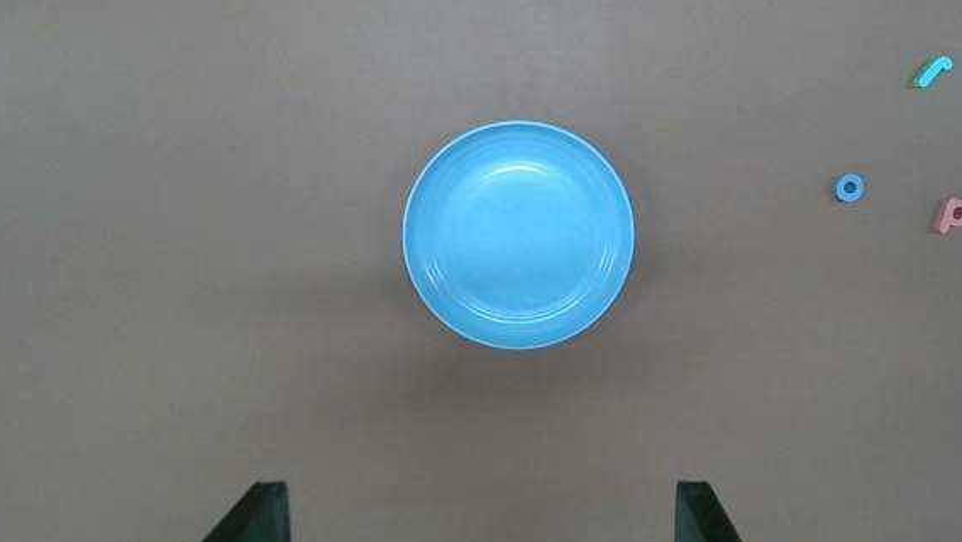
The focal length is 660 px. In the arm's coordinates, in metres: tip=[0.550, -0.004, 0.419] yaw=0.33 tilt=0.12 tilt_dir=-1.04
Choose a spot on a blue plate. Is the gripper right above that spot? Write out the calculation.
Blue plate: pixel (517, 219)
Going straight down, the gripper lands at: (501, 221)
Error right in the picture ≈ 0.014 m
Error up in the picture ≈ 0.001 m
Picture right, in the arm's axes = (cos(yaw), sin(yaw)) = (cos(0.33), sin(0.33)) = (0.946, 0.324)
Picture up, in the arm's axes = (-sin(yaw), cos(yaw)) = (-0.324, 0.946)
Move = error right · picture right + error up · picture up = 0.014 · (0.946, 0.324) + 0.001 · (-0.324, 0.946) = (0.013, 0.005) m
Goal = tip + move = (0.550, -0.004) + (0.013, 0.005) = (0.563, 0.001) m
Length of the move = √(0.013² + 0.005²) = 0.014 m
Lined up (within 0.02 m)? 0.014 < 0.02, so yes
